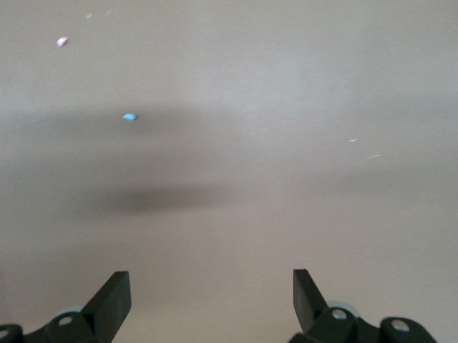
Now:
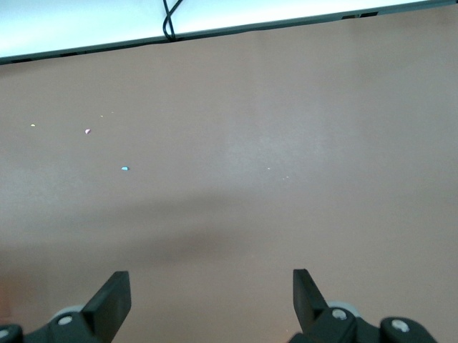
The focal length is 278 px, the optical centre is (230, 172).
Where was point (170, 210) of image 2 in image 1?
[199, 188]
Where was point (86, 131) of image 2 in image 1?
[61, 41]
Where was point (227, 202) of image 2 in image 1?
[286, 183]
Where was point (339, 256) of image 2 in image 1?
[416, 263]
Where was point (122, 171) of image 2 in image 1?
[124, 121]
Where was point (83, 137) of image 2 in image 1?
[54, 52]
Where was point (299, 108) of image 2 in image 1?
[417, 49]
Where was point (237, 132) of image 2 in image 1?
[317, 77]
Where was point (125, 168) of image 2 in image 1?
[130, 117]
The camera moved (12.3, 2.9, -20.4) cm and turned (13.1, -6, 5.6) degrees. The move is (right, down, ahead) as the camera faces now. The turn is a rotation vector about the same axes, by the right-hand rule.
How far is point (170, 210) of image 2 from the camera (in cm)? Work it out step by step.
Match in image 1: (199, 188)
Lens distortion: small
Corrected for the turn = (199, 188) rotated by (-13.1, 6, -5.6) degrees = (233, 255)
Shift in x = 233 - 170 = 63 px
Pixels from centre = 233 - 230 = 3 px
Depth = (focal length * move right - pixels from centre * move ahead) / shift = (278 * 12.3 - 3 * (-20.4)) / 63 = (3419.4 - (-61.2)) / 63 = 3480.6 / 63 = 55.2 cm
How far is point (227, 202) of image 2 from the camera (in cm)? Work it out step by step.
Match in image 1: (286, 183)
Lens distortion: small
Corrected for the turn = (286, 183) rotated by (-13.1, 6, -5.6) degrees = (324, 242)
Shift in x = 324 - 227 = 97 px
Pixels from centre = 324 - 230 = 94 px
Depth = (focal length * move right - pixels from centre * move ahead) / shift = (278 * 12.3 - 94 * (-20.4)) / 97 = (3419.4 - (-1917.6)) / 97 = 5337 / 97 = 55.0 cm
